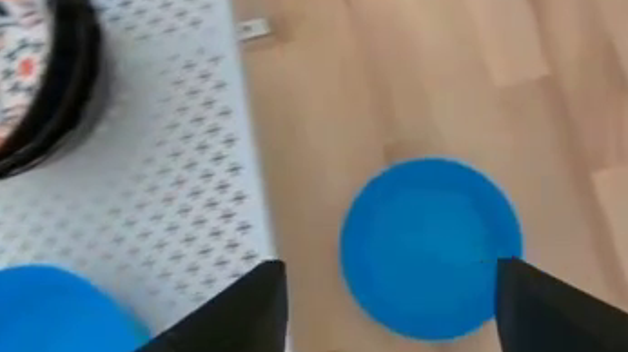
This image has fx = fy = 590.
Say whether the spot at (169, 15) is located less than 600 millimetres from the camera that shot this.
yes

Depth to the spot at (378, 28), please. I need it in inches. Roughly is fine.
I'd estimate 18 inches.

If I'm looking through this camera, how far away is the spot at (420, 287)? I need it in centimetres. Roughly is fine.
Roughly 42 centimetres from the viewpoint.

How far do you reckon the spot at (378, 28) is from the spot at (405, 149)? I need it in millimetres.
They're about 101 millimetres apart.

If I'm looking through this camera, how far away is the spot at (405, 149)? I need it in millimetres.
Its depth is about 445 millimetres.

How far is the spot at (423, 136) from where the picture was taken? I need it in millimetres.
444 millimetres, roughly.

